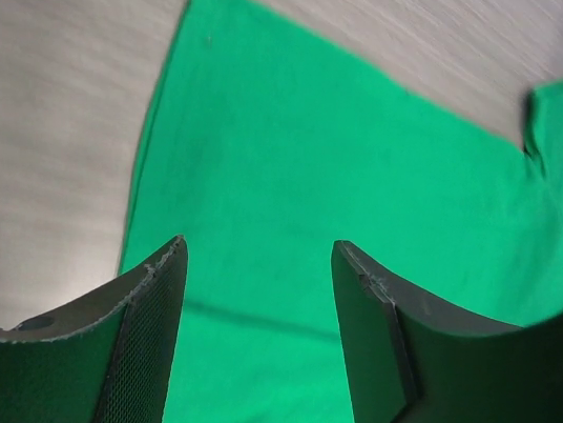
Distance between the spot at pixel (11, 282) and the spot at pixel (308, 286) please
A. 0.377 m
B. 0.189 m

B. 0.189 m

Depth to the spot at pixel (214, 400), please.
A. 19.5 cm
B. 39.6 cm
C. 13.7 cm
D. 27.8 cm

D. 27.8 cm

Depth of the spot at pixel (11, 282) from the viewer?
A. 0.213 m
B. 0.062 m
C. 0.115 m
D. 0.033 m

A. 0.213 m

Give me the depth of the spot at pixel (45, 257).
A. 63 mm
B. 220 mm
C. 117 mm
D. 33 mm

B. 220 mm

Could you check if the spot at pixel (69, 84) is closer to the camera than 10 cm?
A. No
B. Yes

A. No

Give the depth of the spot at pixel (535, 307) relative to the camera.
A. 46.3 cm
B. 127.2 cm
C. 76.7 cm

A. 46.3 cm

